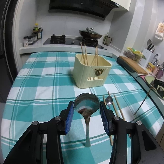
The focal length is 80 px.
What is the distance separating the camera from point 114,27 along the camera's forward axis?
3.227 feet

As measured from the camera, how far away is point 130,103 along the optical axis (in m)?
0.342

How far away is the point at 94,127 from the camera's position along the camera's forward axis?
0.232 meters

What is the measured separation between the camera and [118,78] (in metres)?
0.513

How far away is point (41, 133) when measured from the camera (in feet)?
0.189

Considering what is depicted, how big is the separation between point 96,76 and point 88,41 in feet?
2.514

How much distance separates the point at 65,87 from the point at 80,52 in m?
0.490

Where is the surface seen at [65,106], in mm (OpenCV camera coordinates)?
(-64, 94, 280)

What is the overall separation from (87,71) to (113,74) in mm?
306

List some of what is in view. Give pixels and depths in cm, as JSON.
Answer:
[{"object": "cream utensil holder", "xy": [92, 74], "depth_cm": 33.1}, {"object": "large steel spoon", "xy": [87, 105], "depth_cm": 10.7}, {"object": "small spoon", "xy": [109, 100], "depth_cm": 31.8}]

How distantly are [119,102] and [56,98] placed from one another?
29.5 centimetres

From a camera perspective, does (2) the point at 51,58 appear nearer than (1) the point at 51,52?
Yes

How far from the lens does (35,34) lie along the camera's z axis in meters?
0.744

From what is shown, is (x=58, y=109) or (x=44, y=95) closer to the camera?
(x=58, y=109)

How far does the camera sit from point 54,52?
646mm

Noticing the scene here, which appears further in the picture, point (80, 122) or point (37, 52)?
point (37, 52)

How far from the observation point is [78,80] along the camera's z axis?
35.9 cm

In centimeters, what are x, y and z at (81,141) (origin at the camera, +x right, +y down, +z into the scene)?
(-0.5, 18.3, 18.7)
